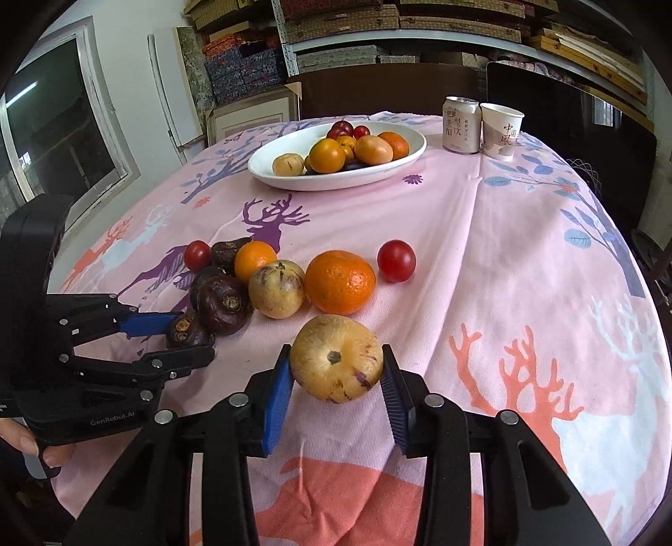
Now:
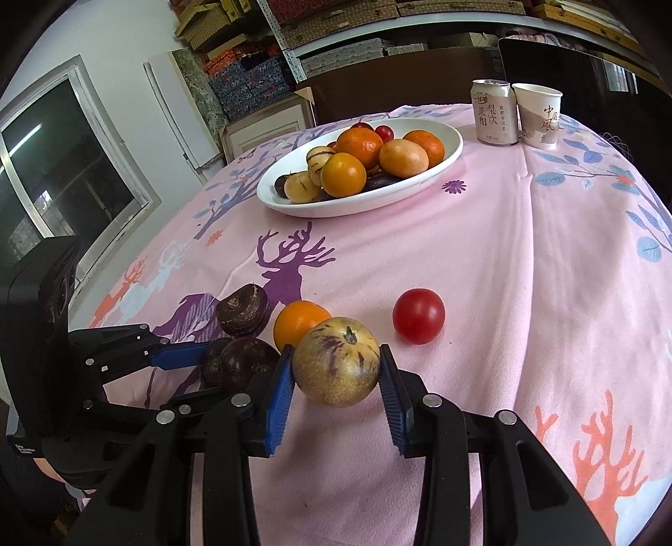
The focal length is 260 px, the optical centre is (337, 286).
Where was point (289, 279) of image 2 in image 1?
[270, 233]
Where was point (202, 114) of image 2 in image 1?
[192, 93]
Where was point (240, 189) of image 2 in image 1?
[227, 166]
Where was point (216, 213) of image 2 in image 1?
[203, 184]
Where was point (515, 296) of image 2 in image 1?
[449, 253]
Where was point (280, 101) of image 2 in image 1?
[269, 92]
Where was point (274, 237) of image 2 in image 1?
[259, 204]
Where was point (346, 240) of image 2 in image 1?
[319, 208]
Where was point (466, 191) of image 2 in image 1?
[422, 183]
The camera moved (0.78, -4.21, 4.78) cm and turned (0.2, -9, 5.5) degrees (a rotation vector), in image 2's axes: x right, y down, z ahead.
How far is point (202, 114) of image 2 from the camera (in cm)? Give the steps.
Match in image 1: (192, 93)
Lens distortion: too large to triangulate
Depth ≈ 114.7 cm
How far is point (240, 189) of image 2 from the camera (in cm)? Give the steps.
Match in image 1: (227, 166)
Lens distortion: too large to triangulate
Depth ≈ 42.7 cm
